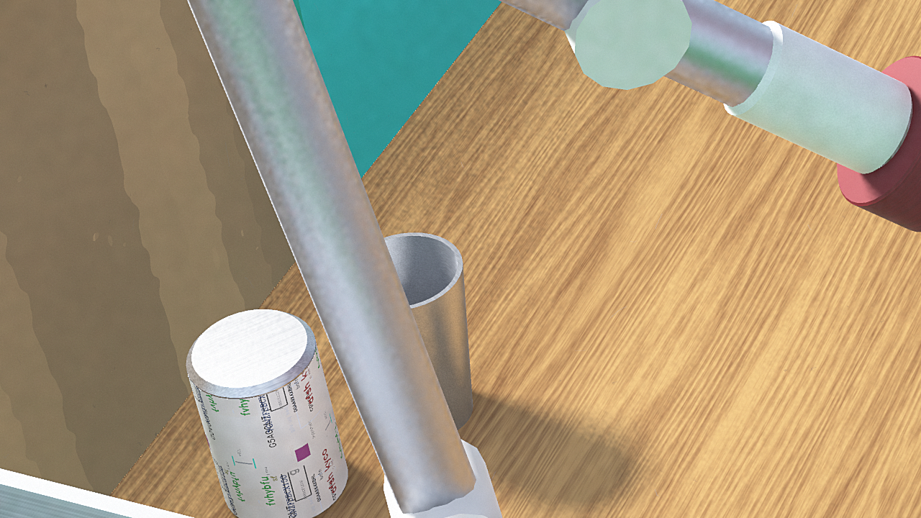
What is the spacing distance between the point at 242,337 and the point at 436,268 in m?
0.13

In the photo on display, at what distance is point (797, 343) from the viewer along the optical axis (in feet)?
4.76

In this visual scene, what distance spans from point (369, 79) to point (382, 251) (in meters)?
1.09

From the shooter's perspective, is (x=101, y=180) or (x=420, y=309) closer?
(x=420, y=309)

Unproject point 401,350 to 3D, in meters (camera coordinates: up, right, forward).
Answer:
(-0.042, -0.027, 1.100)

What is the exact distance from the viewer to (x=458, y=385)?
1.42 meters

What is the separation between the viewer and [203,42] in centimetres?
195.8

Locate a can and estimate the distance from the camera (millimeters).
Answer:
[268,415], 1338 millimeters

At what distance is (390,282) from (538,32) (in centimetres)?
70.0

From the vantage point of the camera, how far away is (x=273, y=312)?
1.38 m

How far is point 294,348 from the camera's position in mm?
1347

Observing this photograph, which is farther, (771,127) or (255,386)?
(255,386)

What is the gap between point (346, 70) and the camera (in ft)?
6.93

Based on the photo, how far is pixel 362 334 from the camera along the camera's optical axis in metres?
1.09

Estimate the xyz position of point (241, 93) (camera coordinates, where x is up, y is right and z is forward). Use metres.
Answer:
(0.069, -0.091, 1.002)

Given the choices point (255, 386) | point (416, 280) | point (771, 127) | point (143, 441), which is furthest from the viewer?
point (143, 441)

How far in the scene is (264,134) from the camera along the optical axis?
1015 mm

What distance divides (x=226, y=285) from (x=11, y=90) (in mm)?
367
